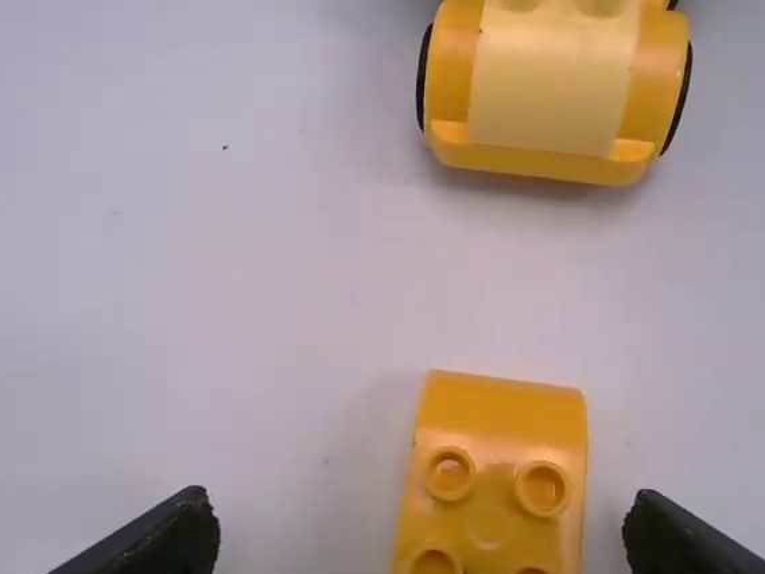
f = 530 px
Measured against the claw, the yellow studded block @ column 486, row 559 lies right.
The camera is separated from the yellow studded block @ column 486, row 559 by 3 inches.
